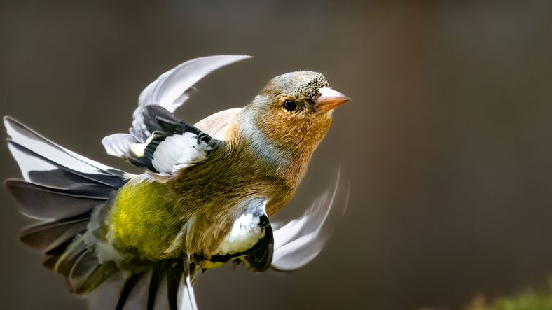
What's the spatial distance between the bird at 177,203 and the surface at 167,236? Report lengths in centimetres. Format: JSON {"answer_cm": 1.3}
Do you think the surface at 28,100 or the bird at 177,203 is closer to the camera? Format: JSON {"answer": "bird at 177,203"}
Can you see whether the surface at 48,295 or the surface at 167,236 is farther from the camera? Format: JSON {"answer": "surface at 48,295"}
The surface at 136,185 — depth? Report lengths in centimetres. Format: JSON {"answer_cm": 30.1}
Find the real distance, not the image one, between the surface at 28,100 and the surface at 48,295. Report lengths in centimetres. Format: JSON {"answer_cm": 8.9}
